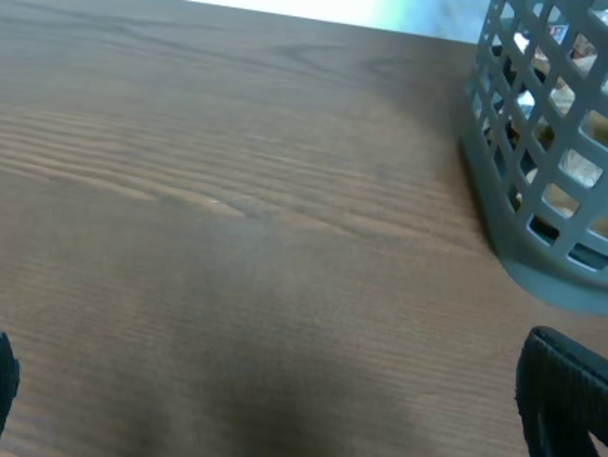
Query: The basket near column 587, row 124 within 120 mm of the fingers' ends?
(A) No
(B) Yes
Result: (A)
